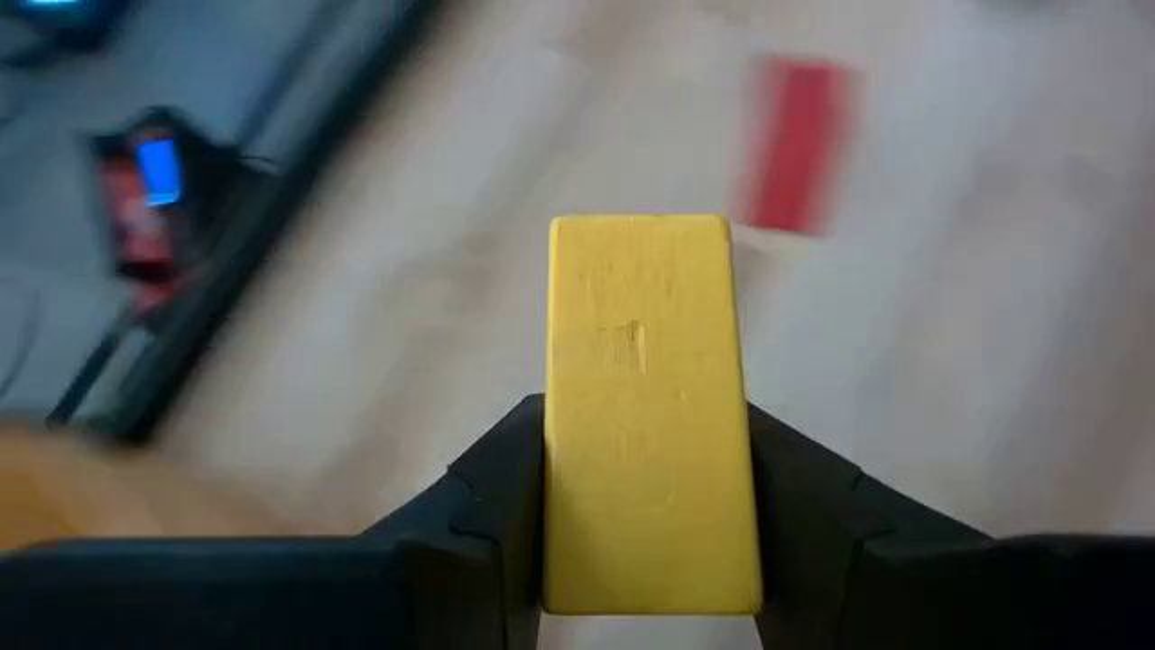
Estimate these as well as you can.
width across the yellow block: 3.1cm.
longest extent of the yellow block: 6.1cm.
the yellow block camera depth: 8.5cm.
